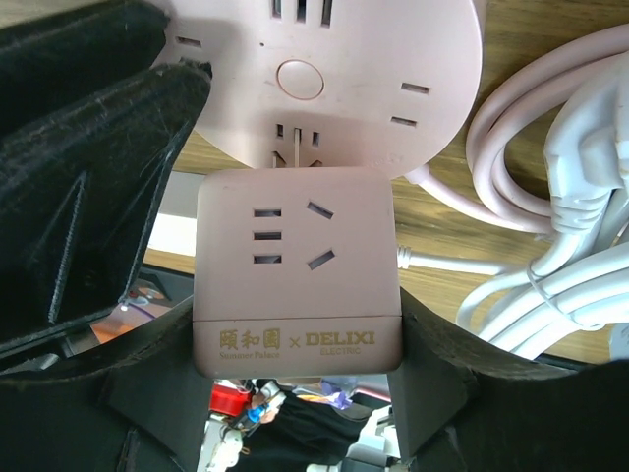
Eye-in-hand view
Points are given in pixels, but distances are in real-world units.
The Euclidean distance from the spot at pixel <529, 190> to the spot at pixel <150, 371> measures 6.8 inches.
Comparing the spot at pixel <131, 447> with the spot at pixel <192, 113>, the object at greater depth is the spot at pixel <192, 113>.
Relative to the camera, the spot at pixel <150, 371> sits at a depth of 3.2 inches.
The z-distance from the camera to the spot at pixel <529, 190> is 7.0 inches.
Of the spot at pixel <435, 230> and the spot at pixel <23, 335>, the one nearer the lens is the spot at pixel <23, 335>.
